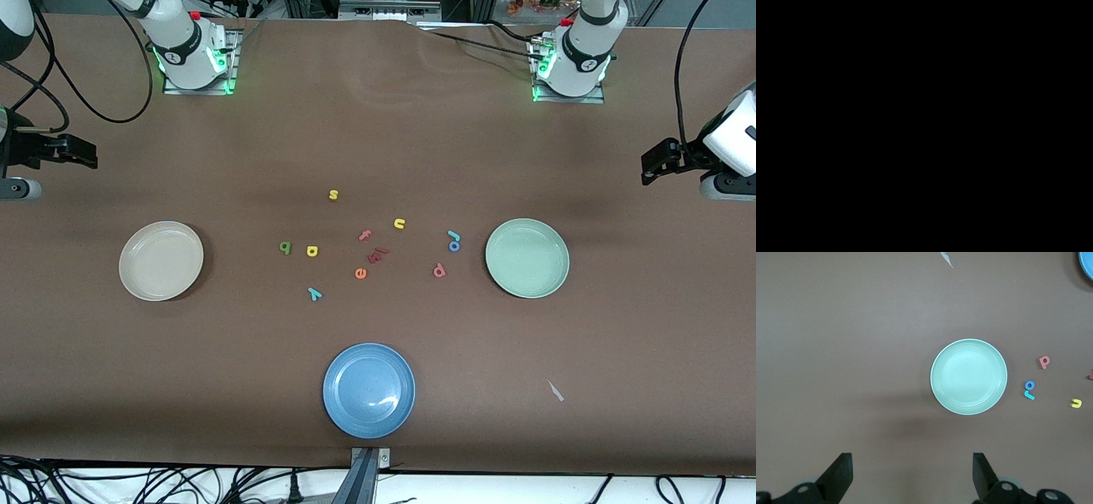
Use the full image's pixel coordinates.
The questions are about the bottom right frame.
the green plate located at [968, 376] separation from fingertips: 404 mm.
